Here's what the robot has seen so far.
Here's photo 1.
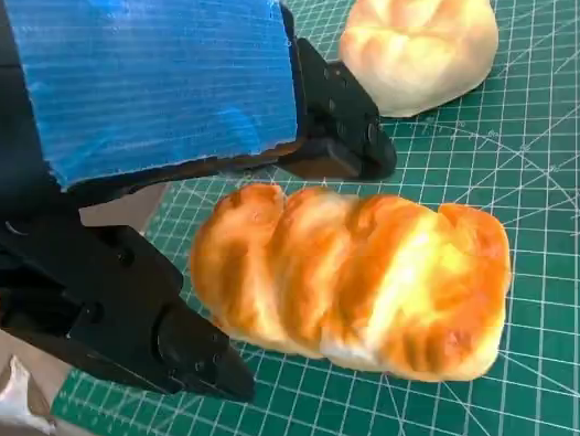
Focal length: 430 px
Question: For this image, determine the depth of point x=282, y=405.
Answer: 15.7 centimetres.

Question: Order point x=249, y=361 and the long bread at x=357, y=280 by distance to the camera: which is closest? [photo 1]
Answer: The long bread at x=357, y=280.

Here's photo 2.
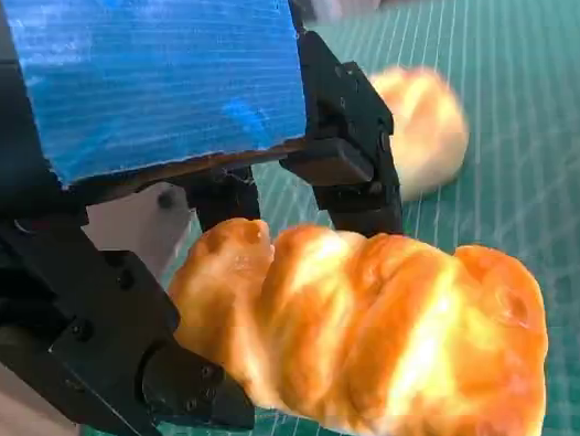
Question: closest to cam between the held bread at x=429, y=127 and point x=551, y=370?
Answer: Point x=551, y=370.

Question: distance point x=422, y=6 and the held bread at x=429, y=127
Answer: 23.3 centimetres.

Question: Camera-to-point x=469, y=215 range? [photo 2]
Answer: 21.6 centimetres.

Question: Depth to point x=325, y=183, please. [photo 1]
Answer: 21.2 centimetres.

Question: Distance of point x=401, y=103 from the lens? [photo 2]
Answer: 22.2 centimetres.

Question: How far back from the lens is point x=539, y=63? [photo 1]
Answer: 20.7 centimetres.

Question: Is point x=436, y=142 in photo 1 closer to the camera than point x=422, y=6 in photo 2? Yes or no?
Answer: Yes.

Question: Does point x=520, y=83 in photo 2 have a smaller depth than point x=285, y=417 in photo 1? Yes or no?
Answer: No.

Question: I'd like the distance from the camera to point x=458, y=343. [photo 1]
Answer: 11.6 centimetres.

